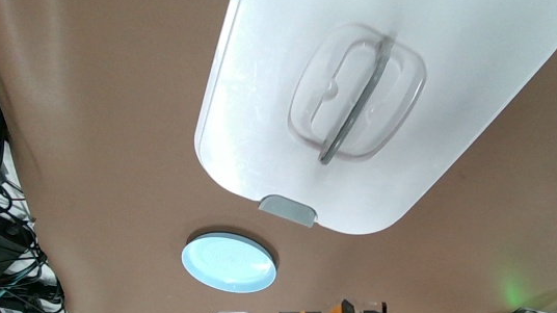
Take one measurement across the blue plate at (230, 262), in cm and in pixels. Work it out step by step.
Physical span: about 18.1 cm
Opposite edges: (182, 250), (275, 273)
Apparent span = sqrt((275 - 182)^2 + (273 - 250)^2) = 96 px
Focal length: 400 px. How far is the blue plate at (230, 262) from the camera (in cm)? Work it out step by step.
Depth = focal length * physical span / apparent span = 400 * 18.1 / 96 = 75.4 cm
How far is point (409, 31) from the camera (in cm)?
30.2
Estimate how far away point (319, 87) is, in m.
0.34
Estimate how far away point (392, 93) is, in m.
0.34
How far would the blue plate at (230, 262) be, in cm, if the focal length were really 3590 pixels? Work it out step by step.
Depth = focal length * physical span / apparent span = 3590 * 18.1 / 96 = 676.9 cm
